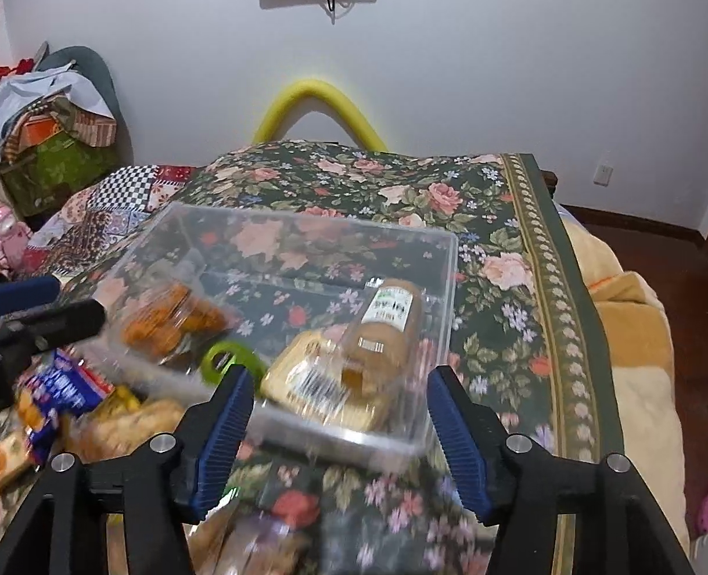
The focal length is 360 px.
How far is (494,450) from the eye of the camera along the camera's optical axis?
75mm

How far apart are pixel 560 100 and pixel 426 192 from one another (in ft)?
3.742

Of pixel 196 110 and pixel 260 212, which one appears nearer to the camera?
pixel 260 212

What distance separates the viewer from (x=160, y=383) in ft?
0.617

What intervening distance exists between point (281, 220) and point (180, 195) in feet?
1.057

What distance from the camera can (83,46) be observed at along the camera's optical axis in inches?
38.80

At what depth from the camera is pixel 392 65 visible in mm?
1118

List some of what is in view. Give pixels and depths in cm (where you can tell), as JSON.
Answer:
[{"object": "orange snack bag", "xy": [169, 323], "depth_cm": 23.9}, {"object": "tan cake packet", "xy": [320, 384], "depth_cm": 21.1}, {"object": "brown biscuit roll", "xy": [387, 323], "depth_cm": 20.1}, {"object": "clear plastic box", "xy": [442, 273]}, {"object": "bed cover", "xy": [511, 273], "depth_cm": 32.9}, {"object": "yellow blanket", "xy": [633, 366], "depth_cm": 23.3}]

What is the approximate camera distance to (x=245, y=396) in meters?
0.105

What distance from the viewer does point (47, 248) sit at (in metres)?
0.695

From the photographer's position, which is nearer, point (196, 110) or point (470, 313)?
point (470, 313)

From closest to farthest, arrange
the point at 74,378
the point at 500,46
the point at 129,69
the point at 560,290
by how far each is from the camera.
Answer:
the point at 74,378 → the point at 560,290 → the point at 500,46 → the point at 129,69

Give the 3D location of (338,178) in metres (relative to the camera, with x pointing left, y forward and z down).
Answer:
(0.024, 0.558, -0.175)

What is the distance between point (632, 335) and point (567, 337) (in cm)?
7.6

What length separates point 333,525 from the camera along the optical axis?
17.8cm

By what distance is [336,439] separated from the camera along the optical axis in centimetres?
16.0

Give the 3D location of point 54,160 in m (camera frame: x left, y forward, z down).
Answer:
(1.190, 0.997, -0.513)

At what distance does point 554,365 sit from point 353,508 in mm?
181
